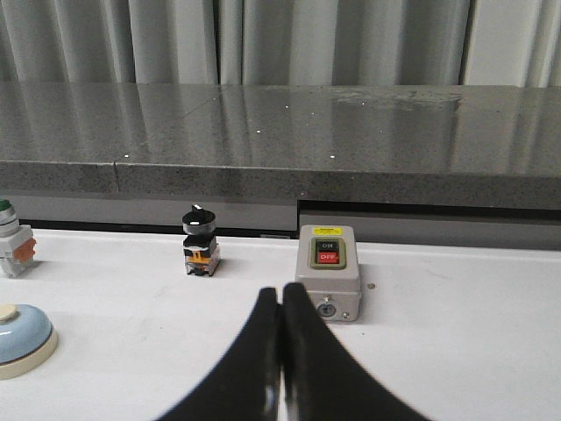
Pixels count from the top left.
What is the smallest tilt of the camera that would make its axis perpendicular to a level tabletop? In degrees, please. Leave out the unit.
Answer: 65
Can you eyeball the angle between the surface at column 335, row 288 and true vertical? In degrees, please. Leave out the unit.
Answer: 5
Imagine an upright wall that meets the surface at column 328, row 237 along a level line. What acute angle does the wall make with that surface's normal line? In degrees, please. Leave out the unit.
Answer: 4
